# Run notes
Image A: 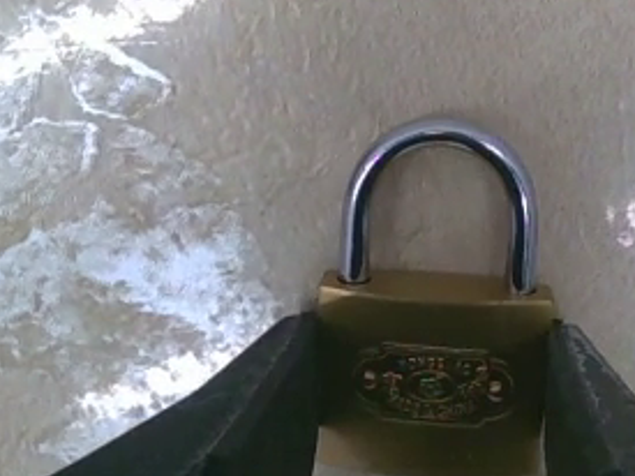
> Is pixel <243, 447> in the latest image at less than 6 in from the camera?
yes
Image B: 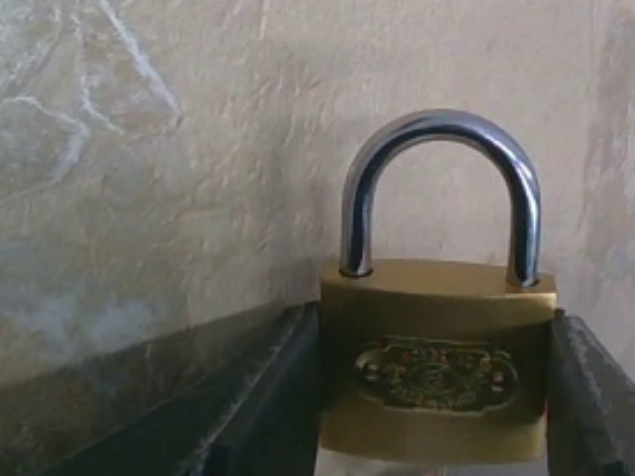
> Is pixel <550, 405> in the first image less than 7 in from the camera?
yes
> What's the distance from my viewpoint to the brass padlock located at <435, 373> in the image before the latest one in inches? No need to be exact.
about 6 in
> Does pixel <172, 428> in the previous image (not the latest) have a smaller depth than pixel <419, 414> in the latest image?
yes
